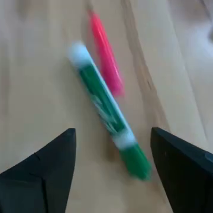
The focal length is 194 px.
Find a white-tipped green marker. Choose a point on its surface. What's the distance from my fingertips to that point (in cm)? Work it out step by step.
Where the fingertips would meet: at (117, 137), depth ≈ 10.9 cm
White-tipped green marker: at (109, 116), depth ≈ 15.3 cm
Forward = object depth − fingertip depth = 15.3 − 10.9 = 4.4 cm
Right of the fingertips ≈ -0.2 cm
Down from the fingertips ≈ -0.9 cm
Total distance = √(forward² + right² + down²) = √(4.4² + (-0.2)² + (-0.9)²) = 4.5 cm
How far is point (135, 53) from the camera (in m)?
0.193
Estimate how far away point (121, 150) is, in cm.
15.1
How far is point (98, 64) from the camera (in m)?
0.182
